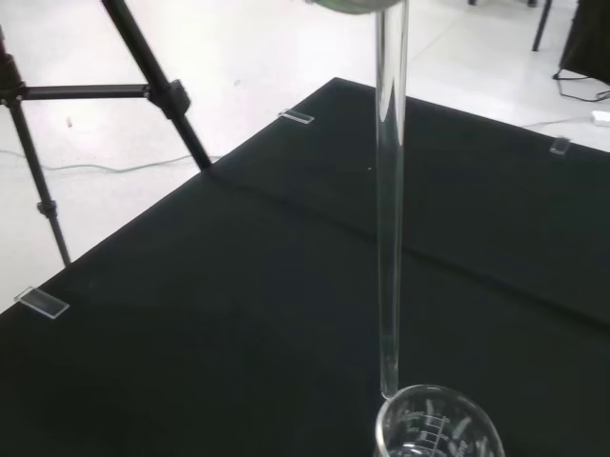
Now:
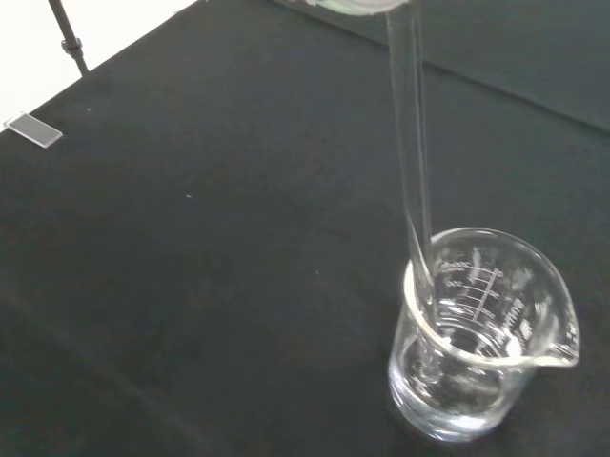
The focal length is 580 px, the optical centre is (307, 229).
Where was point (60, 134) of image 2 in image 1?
[67, 306]
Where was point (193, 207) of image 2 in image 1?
[187, 367]
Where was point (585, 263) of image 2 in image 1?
[515, 405]
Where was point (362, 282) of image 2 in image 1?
[336, 429]
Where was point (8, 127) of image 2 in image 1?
[19, 300]
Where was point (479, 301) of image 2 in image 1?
[434, 443]
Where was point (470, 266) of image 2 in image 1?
[424, 414]
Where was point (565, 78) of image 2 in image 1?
[485, 247]
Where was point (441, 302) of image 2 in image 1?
[404, 445]
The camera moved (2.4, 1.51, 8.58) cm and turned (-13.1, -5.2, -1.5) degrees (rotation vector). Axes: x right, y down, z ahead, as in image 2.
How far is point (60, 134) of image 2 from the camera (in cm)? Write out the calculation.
Match in image 1: (67, 306)
Lens distortion: small
Without the rotation = (67, 306) rotated by (13.1, 5.2, 1.5) degrees = (127, 167)
Parallax in x = 127 - 60 = 67 px
Pixels from centre = 127 - 307 = -180 px
Depth = (focal length * move right - pixels from centre * move ahead) / parallax = (580 * 2.4 - (-180) * 8.58) / 67 = (1392 - (-1544.4)) / 67 = 2936.4 / 67 = 43.8 cm
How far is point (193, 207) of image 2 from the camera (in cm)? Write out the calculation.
Match in image 1: (187, 367)
Lens distortion: small
Without the rotation = (187, 367) rotated by (13.1, 5.2, 1.5) degrees = (242, 228)
Parallax in x = 242 - 193 = 49 px
Pixels from centre = 242 - 307 = -65 px
Depth = (focal length * move right - pixels from centre * move ahead) / parallax = (580 * 2.4 - (-65) * 8.58) / 49 = (1392 - (-557.7)) / 49 = 1949.7 / 49 = 39.8 cm
